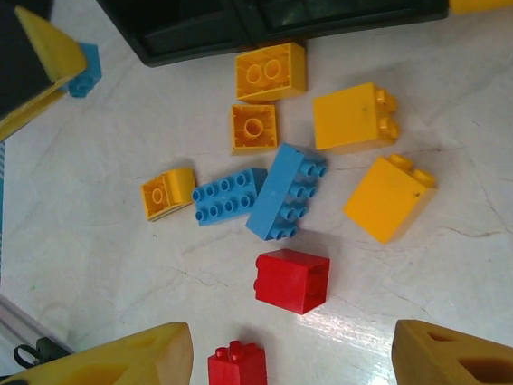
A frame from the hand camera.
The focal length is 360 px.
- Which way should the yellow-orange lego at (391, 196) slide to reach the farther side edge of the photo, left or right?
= left
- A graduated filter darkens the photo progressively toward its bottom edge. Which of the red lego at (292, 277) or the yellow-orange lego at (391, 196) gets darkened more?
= the red lego
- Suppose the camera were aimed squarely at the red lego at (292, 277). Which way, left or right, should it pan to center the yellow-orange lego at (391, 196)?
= right
